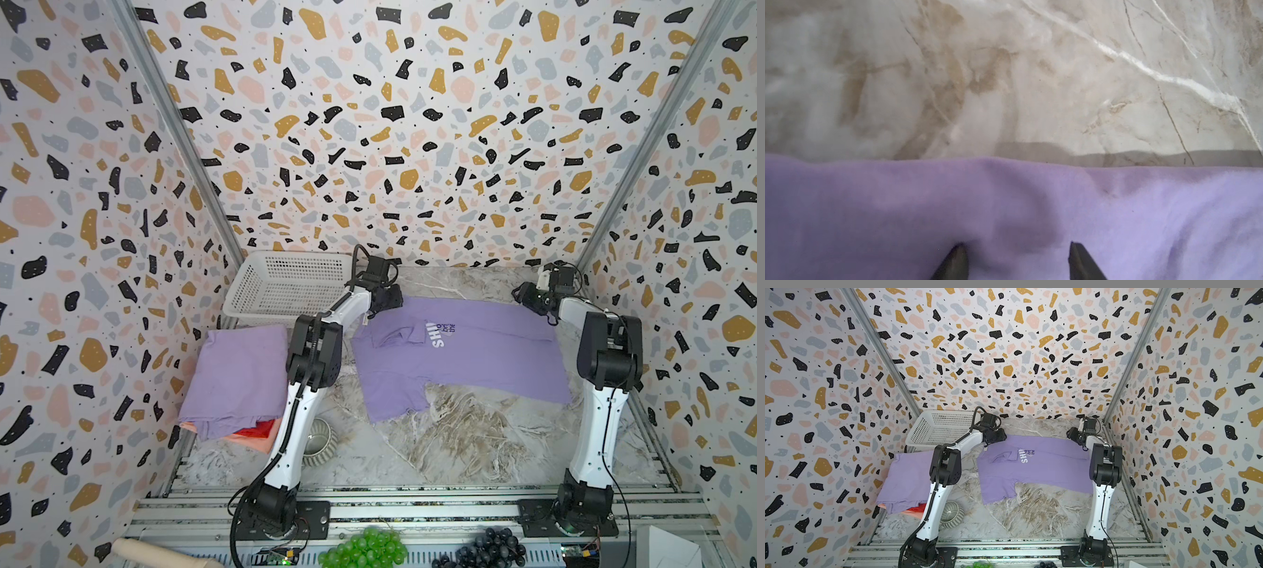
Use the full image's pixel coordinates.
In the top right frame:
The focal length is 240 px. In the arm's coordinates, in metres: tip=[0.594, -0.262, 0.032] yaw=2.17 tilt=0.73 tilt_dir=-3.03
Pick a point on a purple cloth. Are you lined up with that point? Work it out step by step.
Purple cloth: pixel (1196, 232)
Spot straight below the gripper: (1010, 254)
Offset right in the image ≈ 0.120 m
Offset up in the image ≈ -0.003 m
Image right, in the arm's axes = (cos(yaw), sin(yaw)) = (cos(2.17), sin(2.17)) = (-0.564, 0.826)
Image up, in the arm's axes = (-sin(yaw), cos(yaw)) = (-0.826, -0.564)
Move = offset right × image right + offset up × image up = 0.120 × (-0.564, 0.826) + (-0.003) × (-0.826, -0.564) = (-0.065, 0.101) m
Goal = tip + move = (0.594, -0.262) + (-0.065, 0.101) = (0.529, -0.161) m
Distance to move = √((-0.065)² + 0.101²) = 0.120 m
Lined up (within 0.02 m)? 0.120 ≥ 0.02, so no
